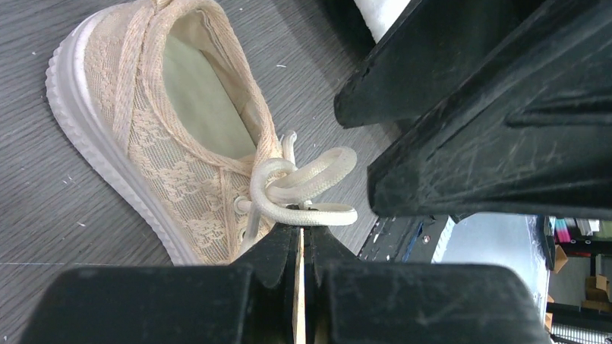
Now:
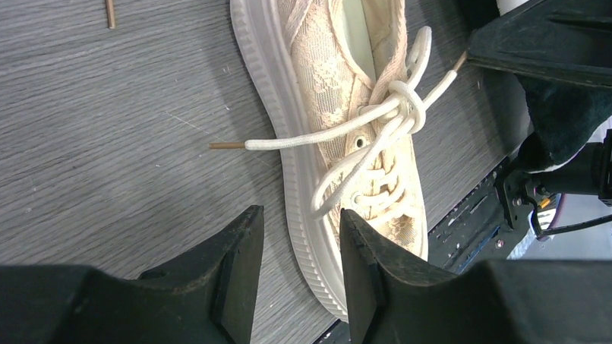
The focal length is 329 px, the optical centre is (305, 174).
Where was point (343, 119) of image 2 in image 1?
[217, 220]
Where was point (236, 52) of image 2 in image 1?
[76, 155]
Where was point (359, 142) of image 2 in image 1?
[244, 234]
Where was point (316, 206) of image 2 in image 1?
hidden
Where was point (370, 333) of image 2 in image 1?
on the gripper
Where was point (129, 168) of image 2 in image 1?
out of view
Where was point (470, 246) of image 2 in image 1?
[399, 252]
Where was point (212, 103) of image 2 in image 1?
[58, 227]
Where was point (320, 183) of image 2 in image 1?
hidden
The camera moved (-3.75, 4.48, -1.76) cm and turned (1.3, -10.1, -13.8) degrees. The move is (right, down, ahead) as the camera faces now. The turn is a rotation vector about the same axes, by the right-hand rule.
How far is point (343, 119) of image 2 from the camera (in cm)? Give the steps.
In image 1: (217, 220)
Lens distortion: small
Without the rotation = (217, 220) rotated by (-1.3, 10.1, 13.8) degrees = (267, 211)
Disparity in y = 211 - 119 = 92 px
Pixels from centre = 211 - 174 = 37 px
Depth = (focal length × move down - pixels from centre × move ahead) / disparity = (329 × 4.48 - 37 × (-1.76)) / 92 = (1473.92 - (-65.12)) / 92 = 1539.04 / 92 = 16.7 cm
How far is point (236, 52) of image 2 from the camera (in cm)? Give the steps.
In image 1: (76, 155)
Lens distortion: small
Without the rotation = (76, 155) rotated by (-1.3, 10.1, 13.8) degrees = (162, 122)
Disparity in x = 162 - 236 = -74 px
Pixels from centre = 162 - 305 = -143 px
Depth = (focal length × move right - pixels from centre × move ahead) / disparity = (329 × (-3.75) - (-143) × (-1.76)) / (-74) = (-1233.75 - 251.68) / (-74) = -1485.43 / (-74) = 20.1 cm
